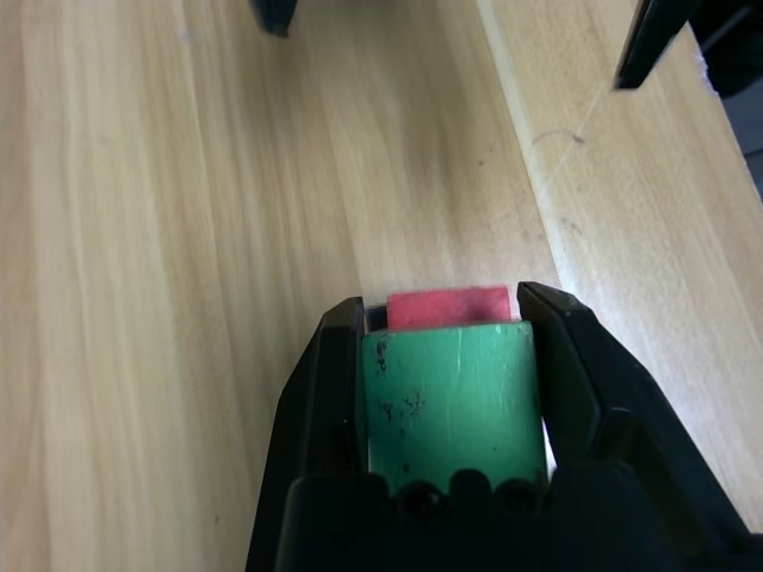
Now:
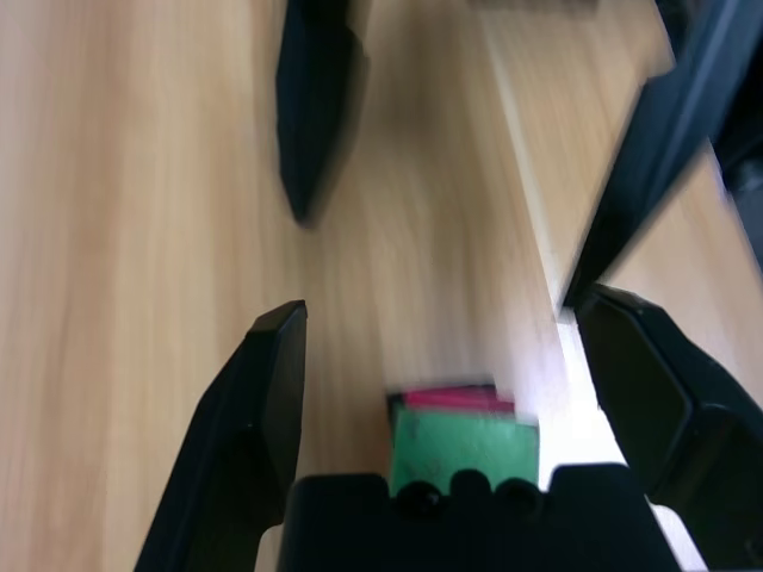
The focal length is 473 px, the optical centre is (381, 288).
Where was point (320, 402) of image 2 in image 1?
[291, 325]
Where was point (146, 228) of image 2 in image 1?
[60, 140]
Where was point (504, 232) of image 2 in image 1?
[483, 126]
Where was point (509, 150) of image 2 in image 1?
[483, 35]
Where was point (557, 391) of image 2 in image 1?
hidden
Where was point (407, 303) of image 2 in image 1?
[380, 210]
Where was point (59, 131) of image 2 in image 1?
out of view
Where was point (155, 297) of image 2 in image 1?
[82, 221]
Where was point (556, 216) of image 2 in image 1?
[537, 105]
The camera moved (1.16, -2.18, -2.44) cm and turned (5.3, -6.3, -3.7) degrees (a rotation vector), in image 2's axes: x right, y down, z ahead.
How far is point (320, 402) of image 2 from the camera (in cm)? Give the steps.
In image 1: (291, 325)
Lens distortion: small
Without the rotation = (291, 325) rotated by (-5.3, 6.3, 3.7) degrees = (340, 364)
Shift in y = 364 - 402 = -38 px
Pixels from centre = 364 - 288 = 76 px
Depth = (focal length × move down - pixels from centre × move ahead) / shift = (473 × (-2.18) - 76 × (-2.44)) / (-38) = (-1031.14 - (-185.44)) / (-38) = -845.7 / (-38) = 22.3 cm
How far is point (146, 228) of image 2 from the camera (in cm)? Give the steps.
In image 1: (60, 140)
Lens distortion: small
Without the rotation = (60, 140) rotated by (-5.3, 6.3, 3.7) degrees = (145, 178)
Shift in y = 178 - 228 = -50 px
Pixels from centre = 178 - 288 = -110 px
Depth = (focal length × move down - pixels from centre × move ahead) / shift = (473 × (-2.18) - (-110) × (-2.44)) / (-50) = (-1031.14 - 268.4) / (-50) = -1299.54 / (-50) = 26.0 cm
